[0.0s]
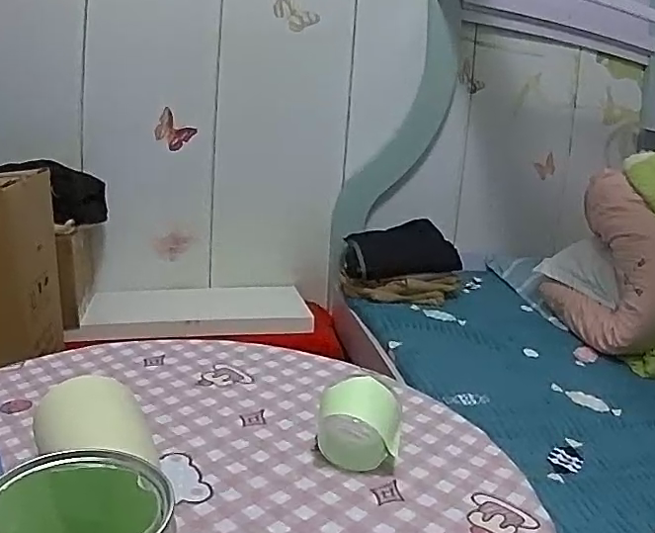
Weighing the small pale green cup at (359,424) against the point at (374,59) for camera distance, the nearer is the small pale green cup at (359,424).
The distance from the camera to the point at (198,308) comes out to 1.71m.
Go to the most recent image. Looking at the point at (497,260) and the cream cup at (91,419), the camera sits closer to the cream cup at (91,419).
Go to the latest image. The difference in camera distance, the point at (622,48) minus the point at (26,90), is 0.32m.
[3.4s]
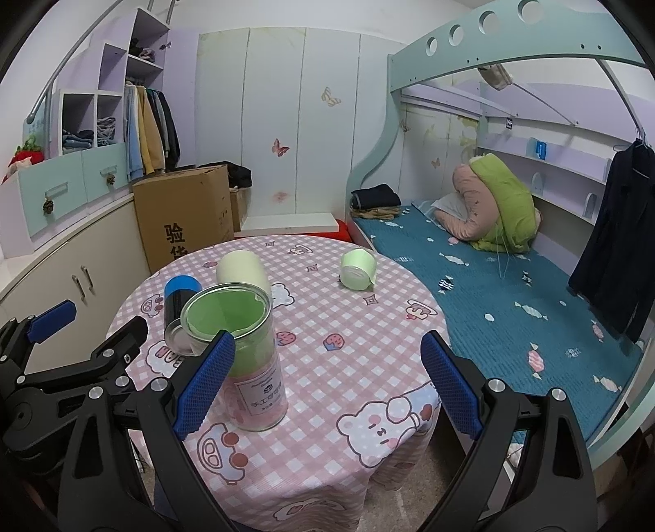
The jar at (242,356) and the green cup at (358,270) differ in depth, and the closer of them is the jar.
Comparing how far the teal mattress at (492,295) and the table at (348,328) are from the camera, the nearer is the table.
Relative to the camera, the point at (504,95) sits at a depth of 1.26m.
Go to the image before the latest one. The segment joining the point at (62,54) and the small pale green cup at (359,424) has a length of 1.62m.
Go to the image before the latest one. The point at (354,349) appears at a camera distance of 1.69m.
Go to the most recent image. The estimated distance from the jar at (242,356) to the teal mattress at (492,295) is 1.05m.
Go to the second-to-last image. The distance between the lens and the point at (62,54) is 1.61m.
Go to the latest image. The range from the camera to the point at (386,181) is 1.83m.
